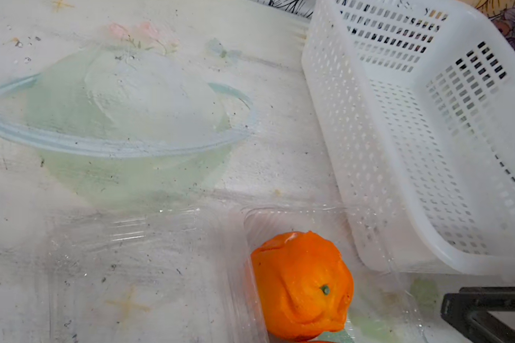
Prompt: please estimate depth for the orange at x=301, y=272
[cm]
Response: About 24.4cm.

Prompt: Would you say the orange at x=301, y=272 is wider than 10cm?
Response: No.

